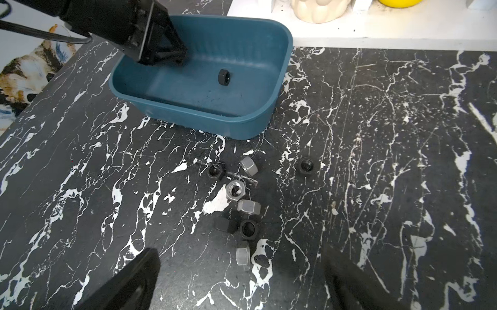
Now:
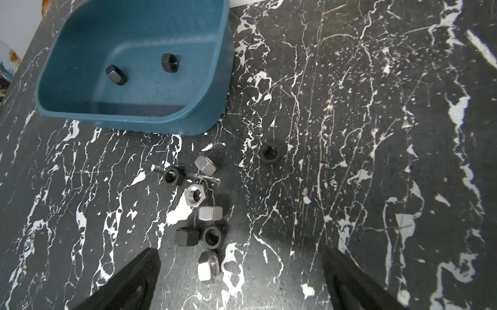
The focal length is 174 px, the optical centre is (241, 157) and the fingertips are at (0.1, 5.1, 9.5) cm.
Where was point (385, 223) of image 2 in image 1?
[401, 241]
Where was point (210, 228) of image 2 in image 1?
[247, 221]
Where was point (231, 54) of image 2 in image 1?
[282, 81]
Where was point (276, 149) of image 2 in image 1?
[312, 163]
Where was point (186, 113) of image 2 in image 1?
[252, 118]
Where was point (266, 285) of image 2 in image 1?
[293, 281]
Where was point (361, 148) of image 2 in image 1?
[383, 176]
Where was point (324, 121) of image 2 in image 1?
[353, 149]
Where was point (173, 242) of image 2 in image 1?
[207, 229]
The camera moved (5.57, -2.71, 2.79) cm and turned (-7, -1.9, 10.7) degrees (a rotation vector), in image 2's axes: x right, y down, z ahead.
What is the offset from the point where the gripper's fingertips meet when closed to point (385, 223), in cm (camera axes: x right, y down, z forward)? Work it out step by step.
In image 1: (401, 241)
Lens distortion: small
Without the rotation = (401, 241) rotated by (7, 1.9, -10.7) degrees = (416, 188)
Disparity in y = 188 − 223 = -35 px
Pixels from centre = 188 − 157 = 31 px
Depth = (focal length × move down − pixels from centre × move ahead) / disparity = (174 × (-2.71) − 31 × 2.79) / (-35) = (-471.54 − 86.49) / (-35) = -558.03 / (-35) = 15.9 cm
Right of the camera ≈ 13.3 cm
Down from the camera ≈ 5.7 cm
From the fingertips = (right, down, depth) − fingertips = (13.3, 5.7, 15.9) − (0.1, 5.1, 9.5) = (13.2, 0.6, 6.4) cm
Would closing now pinch that exact spot? no
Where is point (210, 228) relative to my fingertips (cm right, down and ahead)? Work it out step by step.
In image 1: (247, 221)
Lens distortion: small
Without the rotation = (247, 221) rotated by (7, 1.9, -10.7) degrees = (262, 195)
Disparity in x = 262 − 210 = 52 px
Pixels from centre = 262 − 241 = 21 px
Depth = (focal length × move right − pixels from centre × move ahead) / disparity = (174 × 5.57 − 21 × 2.79) / 52 = (969.18 − 58.59) / 52 = 910.59 / 52 = 17.5 cm
Right of the camera ≈ -3.1 cm
Down from the camera ≈ 6.7 cm
From the fingertips = (right, down, depth) − fingertips = (-3.1, 6.7, 17.5) − (0.1, 5.1, 9.5) = (-3.2, 1.6, 8.0) cm
Would closing now pinch that exact spot? no
